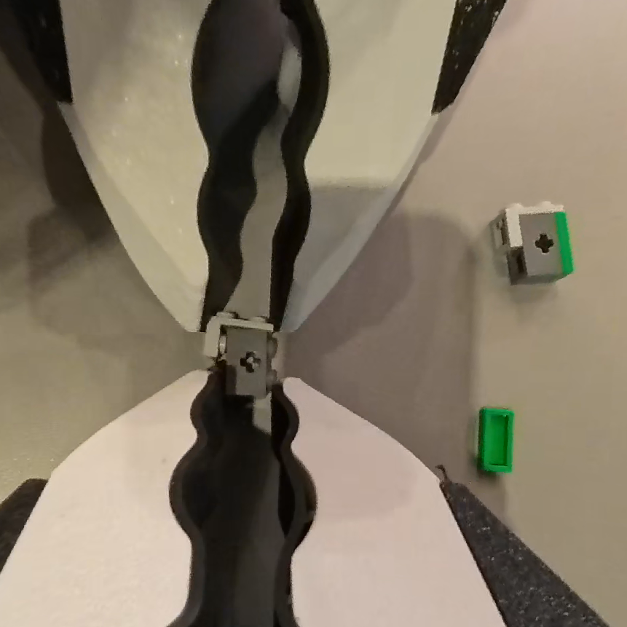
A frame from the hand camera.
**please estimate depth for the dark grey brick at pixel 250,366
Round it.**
14 centimeters

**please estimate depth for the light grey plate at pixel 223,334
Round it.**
14 centimeters

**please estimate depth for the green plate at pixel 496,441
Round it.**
15 centimeters

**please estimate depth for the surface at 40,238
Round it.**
15 centimeters

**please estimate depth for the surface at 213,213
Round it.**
16 centimeters

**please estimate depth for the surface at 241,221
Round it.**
16 centimeters

